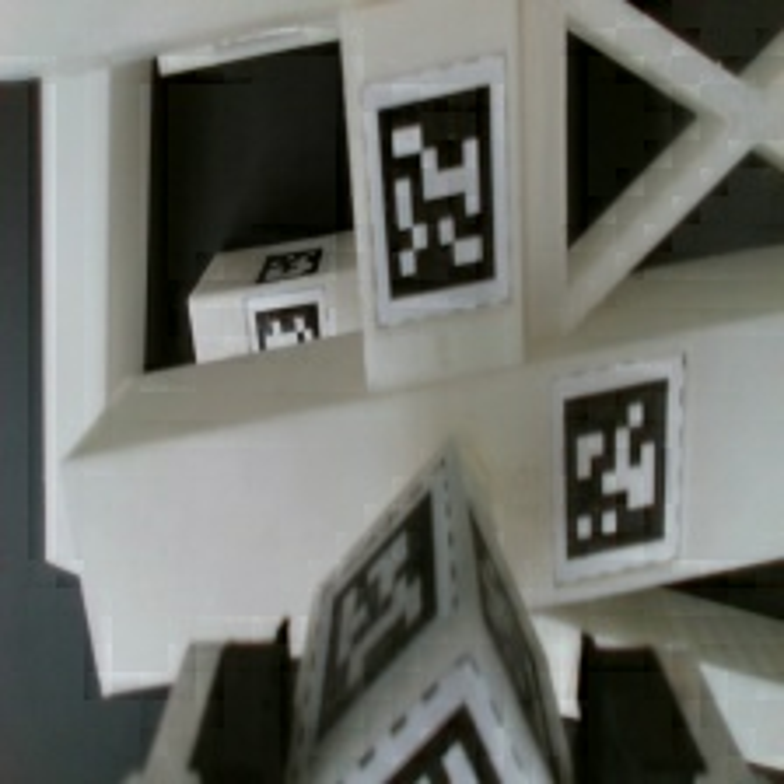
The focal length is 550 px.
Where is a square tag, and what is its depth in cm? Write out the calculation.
Position in the image: (617, 432)
Edges: (558, 470), (680, 470)
Size in pixels = 680 - 558 = 122 px
True size ≈ 2.3 cm
Depth = focal length × true size / size in pixels = 550 × 2.3 / 122 = 10.4 cm
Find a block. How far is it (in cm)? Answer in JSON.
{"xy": [274, 299], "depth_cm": 16.6}
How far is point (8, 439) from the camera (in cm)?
20.6
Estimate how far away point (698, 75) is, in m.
0.10
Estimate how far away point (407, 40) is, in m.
0.09
